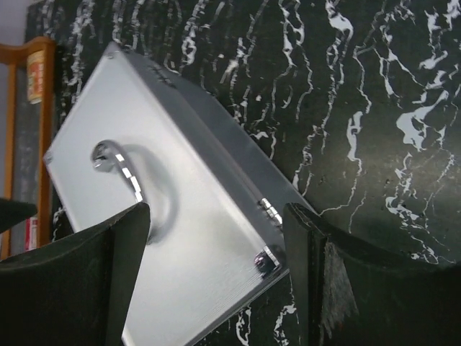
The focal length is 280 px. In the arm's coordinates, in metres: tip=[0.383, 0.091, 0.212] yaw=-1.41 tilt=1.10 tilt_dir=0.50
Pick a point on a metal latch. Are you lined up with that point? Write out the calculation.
Metal latch: at (272, 214)
Where the gripper would land if it went straight down: (262, 207)
Gap right in the image ≈ 0.002 m
Gap up in the image ≈ -0.005 m
Image right, in the arm's axes = (cos(yaw), sin(yaw)) = (cos(-1.41), sin(-1.41)) = (0.160, -0.987)
Image up, in the arm's axes = (-sin(yaw), cos(yaw)) = (0.987, 0.160)
Move = gap right · image right + gap up · image up = 0.002 · (0.160, -0.987) + (-0.005) · (0.987, 0.160) = (-0.005, -0.003) m
Goal = tip + move = (0.383, 0.091) + (-0.005, -0.003) = (0.378, 0.088) m
Distance to move = √((-0.005)² + (-0.003)²) = 0.006 m
Lined up (within 0.02 m)? 0.006 < 0.02, so yes
